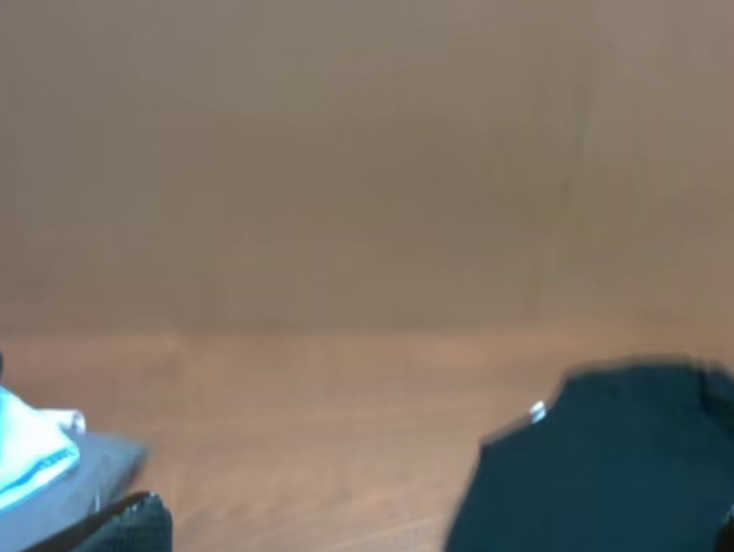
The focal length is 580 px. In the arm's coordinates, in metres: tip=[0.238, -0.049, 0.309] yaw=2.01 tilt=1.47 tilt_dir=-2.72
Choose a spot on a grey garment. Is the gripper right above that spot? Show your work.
Grey garment: pixel (9, 531)
Where the gripper would land: below the image
Gap right in the image ≈ -0.233 m
Gap up in the image ≈ 0.169 m
Image right, in the arm's axes = (cos(yaw), sin(yaw)) = (cos(2.01), sin(2.01)) = (-0.425, 0.905)
Image up, in the arm's axes = (-sin(yaw), cos(yaw)) = (-0.905, -0.425)
Move = gap right × image right + gap up × image up = -0.233 × (-0.425, 0.905) + 0.169 × (-0.905, -0.425) = (-0.054, -0.283) m
Target = tip + move = (0.238, -0.049) + (-0.054, -0.283) = (0.184, -0.332) m
Distance to move = √((-0.054)² + (-0.283)²) = 0.288 m
Lined up (within 0.02 m)? 0.288 ≥ 0.02, so no
